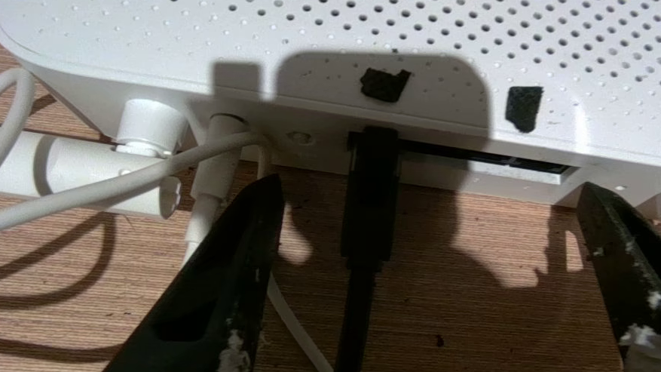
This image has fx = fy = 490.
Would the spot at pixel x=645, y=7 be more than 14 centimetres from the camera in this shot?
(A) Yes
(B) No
B
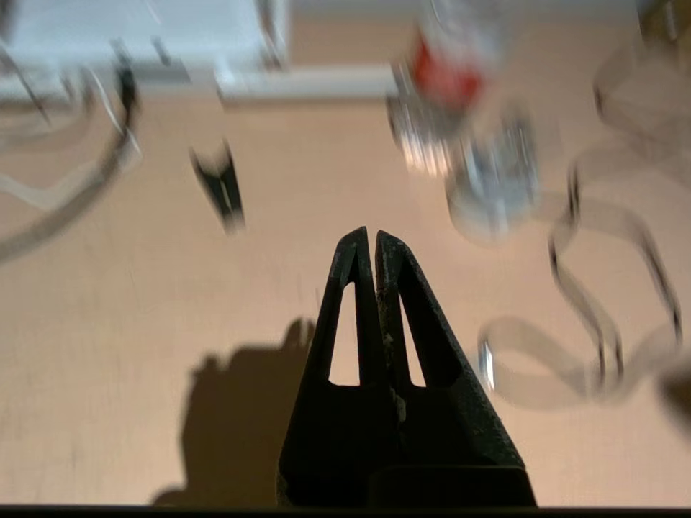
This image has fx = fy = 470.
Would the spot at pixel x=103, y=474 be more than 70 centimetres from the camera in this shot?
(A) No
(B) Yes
A
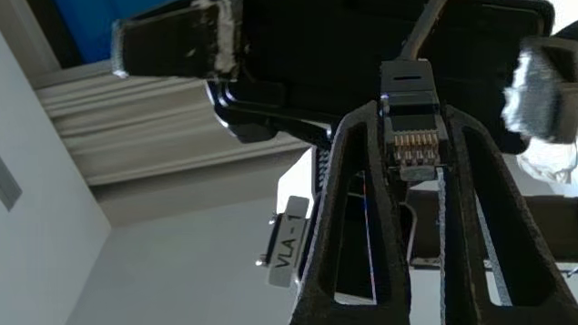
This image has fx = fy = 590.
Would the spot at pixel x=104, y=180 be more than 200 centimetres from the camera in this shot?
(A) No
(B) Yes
B
